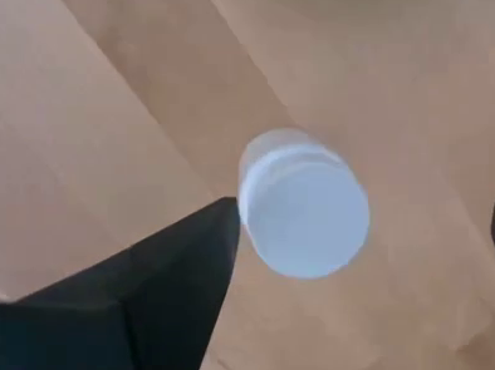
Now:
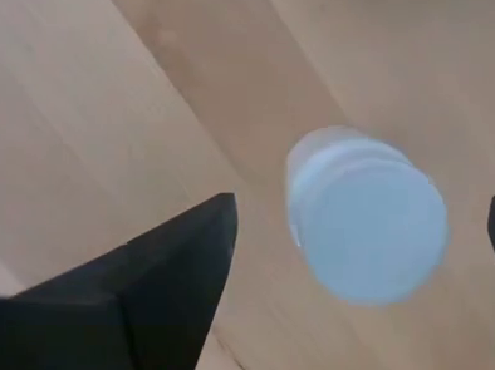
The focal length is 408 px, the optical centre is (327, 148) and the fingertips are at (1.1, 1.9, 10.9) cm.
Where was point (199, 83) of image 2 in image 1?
[156, 89]
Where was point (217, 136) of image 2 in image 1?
[176, 137]
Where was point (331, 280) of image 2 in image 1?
[276, 261]
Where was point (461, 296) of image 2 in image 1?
[390, 271]
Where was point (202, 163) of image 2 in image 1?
[163, 164]
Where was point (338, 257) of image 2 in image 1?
[282, 242]
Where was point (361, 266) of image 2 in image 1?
[300, 248]
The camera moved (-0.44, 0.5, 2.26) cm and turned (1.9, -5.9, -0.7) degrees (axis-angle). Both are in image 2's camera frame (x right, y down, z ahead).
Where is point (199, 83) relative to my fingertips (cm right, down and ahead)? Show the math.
Same point in image 1: (156, 89)
Lens distortion: small
Without the rotation = (156, 89) rotated by (-1.9, 5.9, 0.7) degrees = (205, 103)
Disparity in y = 103 − 83 = 20 px
Pixels from centre = 103 − 148 = -45 px
Depth = (focal length × move down − pixels from centre × move ahead) / disparity = (408 × 0.5 − (-45) × 2.26) / 20 = (204 − (-101.7)) / 20 = 305.7 / 20 = 15.3 cm
Right of the camera = (x − centre x) × depth / focal length = (199 − 327) × 15.3 / 408 = -4.8 cm
Down from the camera = (y − centre y) × depth / focal length = (83 − 148) × 15.3 / 408 = -2.4 cm
Offset = (right, down, depth) − fingertips = (-4.8, -2.4, 15.3) − (1.1, 1.9, 10.9) = (-5.9, -4.3, 4.4) cm
Would closing now pinch that exact spot? no
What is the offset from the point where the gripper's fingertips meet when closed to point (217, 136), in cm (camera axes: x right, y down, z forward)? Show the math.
Same point in image 1: (176, 137)
Lens distortion: small
Without the rotation = (176, 137) rotated by (-1.9, 5.9, 0.7) degrees = (222, 149)
Disparity in y = 149 − 136 = 13 px
Pixels from centre = 149 − 148 = 1 px
Depth = (focal length × move down − pixels from centre × move ahead) / disparity = (408 × 0.5 − 1 × 2.26) / 13 = (204 − 2.26) / 13 = 201.74 / 13 = 15.5 cm
Right of the camera = (x − centre x) × depth / focal length = (217 − 327) × 15.5 / 408 = -4.2 cm
Down from the camera = (y − centre y) × depth / focal length = (136 − 148) × 15.5 / 408 = -0.5 cm
Offset = (right, down, depth) − fingertips = (-4.2, -0.5, 15.5) − (1.1, 1.9, 10.9) = (-5.3, -2.4, 4.6) cm
Would closing now pinch that exact spot? no
